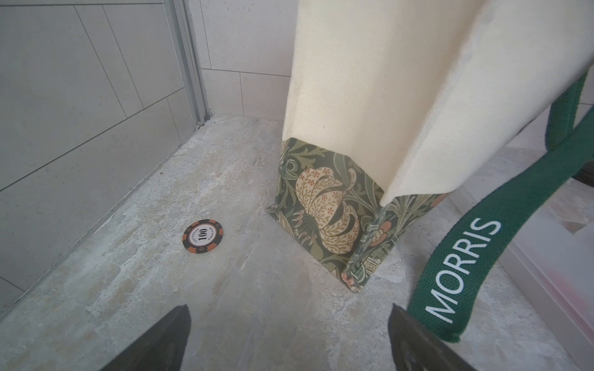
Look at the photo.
- Is the poker chip at (202, 236) in excess of 6 in from the lens? Reply YES or NO.
- YES.
- am i right that pixel (301, 168) is further from camera than pixel (115, 45)
Reply YES or NO.
- NO.
- Distance of pixel (274, 255) from the lens?
- I'd say 8 in.
- Camera distance of pixel (402, 188)?
- About 5 in.
- Please report the distance between the lens and pixel (102, 143).
- That's 11 in.
- distance from camera to pixel (108, 263)?
- It's roughly 7 in from the lens.
- Give me the range from the camera to pixel (197, 315).
- Close to 6 in.
- What's the distance between the poker chip at (202, 236) and pixel (102, 143)?
- Roughly 8 in in a straight line.
